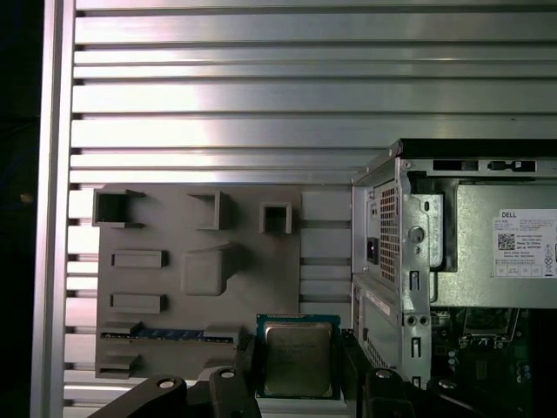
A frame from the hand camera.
the spot at pixel <115, 314> z-depth (inches): 14
the spot at pixel <421, 212> z-depth (inches): 8
the spot at pixel <187, 191> z-depth (inches): 15
the spot at pixel <350, 171> z-depth (inches): 15
the spot at pixel <536, 57> z-depth (inches): 15
the spot at pixel <217, 46> z-depth (inches): 15
